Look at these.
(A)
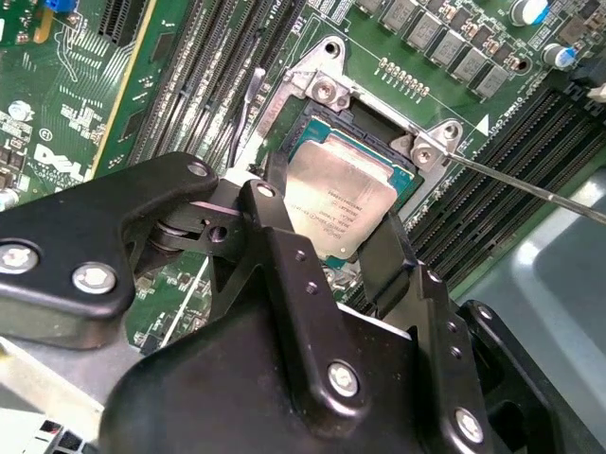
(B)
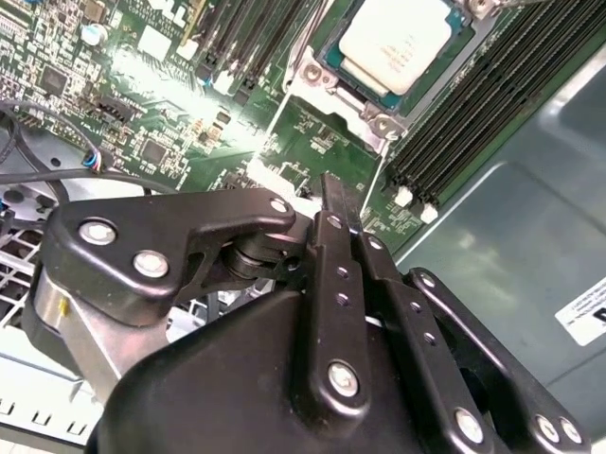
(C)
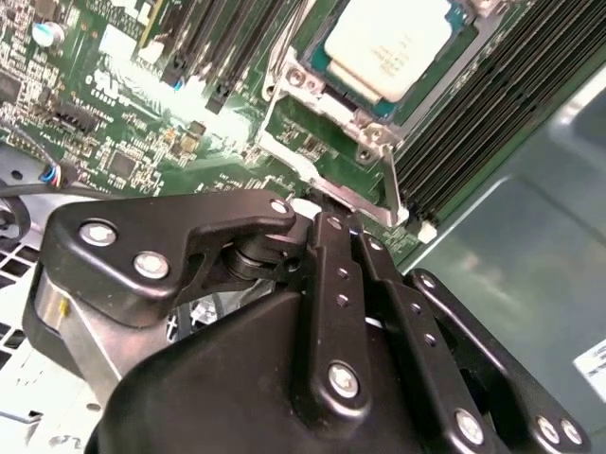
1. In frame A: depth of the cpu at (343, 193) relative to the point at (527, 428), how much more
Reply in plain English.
It's 58 mm deeper.
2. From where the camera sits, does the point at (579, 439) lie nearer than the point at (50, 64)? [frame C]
yes
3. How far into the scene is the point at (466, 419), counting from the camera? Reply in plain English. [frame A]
The camera is 68 mm from the point at (466, 419).
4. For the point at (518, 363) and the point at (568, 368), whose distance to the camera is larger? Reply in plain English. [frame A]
The more distant is the point at (568, 368).
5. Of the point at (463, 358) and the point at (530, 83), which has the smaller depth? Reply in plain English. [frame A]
That would be the point at (463, 358).
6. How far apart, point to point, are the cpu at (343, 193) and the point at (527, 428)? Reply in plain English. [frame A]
About 90 mm apart.
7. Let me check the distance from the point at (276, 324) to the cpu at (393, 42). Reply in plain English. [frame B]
About 155 mm apart.
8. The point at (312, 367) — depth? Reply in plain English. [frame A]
The depth is 61 mm.
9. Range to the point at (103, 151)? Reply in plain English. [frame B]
Roughly 211 mm.
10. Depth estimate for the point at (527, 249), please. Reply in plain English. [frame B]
171 mm.
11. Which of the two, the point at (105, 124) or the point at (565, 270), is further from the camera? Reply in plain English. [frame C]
The point at (105, 124) is the more distant one.
